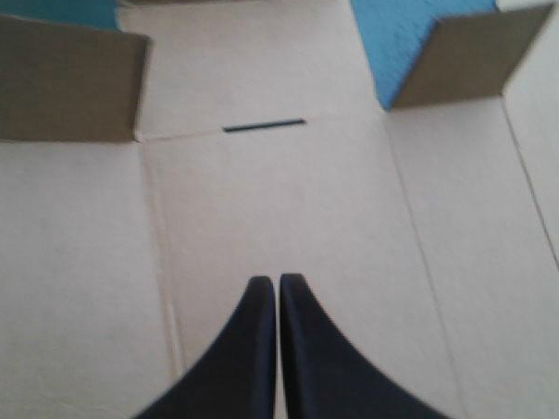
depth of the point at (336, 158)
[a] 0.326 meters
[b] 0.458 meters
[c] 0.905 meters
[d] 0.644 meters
[a] 0.326 meters
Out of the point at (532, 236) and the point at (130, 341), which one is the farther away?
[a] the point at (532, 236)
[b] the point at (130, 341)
[a] the point at (532, 236)
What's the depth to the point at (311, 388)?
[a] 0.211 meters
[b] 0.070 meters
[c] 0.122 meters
[b] 0.070 meters
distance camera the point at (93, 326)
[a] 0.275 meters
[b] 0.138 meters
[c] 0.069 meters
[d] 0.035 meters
[a] 0.275 meters
